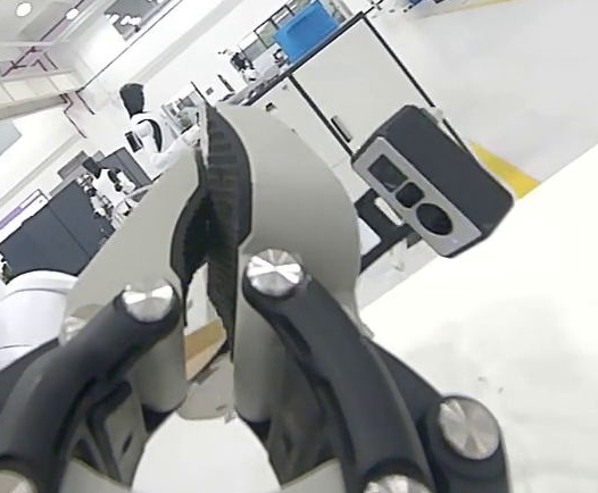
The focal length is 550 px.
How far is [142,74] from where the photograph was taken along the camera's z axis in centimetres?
557.7

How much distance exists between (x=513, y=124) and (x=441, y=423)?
2.96 m

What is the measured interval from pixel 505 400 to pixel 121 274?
40.2cm

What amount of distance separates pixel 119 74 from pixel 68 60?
2.732 feet

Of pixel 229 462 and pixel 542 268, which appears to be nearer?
pixel 542 268

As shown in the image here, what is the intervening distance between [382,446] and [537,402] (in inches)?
15.33

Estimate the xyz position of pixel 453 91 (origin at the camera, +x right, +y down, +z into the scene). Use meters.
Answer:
(1.062, -1.051, 3.801)

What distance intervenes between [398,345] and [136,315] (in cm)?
51.8

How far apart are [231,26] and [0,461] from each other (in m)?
6.13

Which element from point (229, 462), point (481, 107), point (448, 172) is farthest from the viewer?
point (481, 107)

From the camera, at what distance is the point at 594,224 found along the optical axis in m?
0.53

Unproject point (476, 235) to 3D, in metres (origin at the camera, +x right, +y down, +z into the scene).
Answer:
(0.078, -0.006, 0.258)

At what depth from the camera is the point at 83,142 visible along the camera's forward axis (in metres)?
5.57

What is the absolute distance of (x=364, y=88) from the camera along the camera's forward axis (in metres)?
2.28

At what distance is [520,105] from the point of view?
2.91 meters

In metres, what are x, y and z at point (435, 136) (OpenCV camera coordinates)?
(0.064, -0.051, 0.261)

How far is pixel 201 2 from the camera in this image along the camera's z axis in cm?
557.9

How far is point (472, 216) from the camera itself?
0.839ft

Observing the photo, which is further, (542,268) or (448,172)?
(542,268)

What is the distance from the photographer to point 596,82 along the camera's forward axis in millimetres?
2559

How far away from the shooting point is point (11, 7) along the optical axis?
5231mm

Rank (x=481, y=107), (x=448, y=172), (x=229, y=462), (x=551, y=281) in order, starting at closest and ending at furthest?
(x=448, y=172)
(x=551, y=281)
(x=229, y=462)
(x=481, y=107)
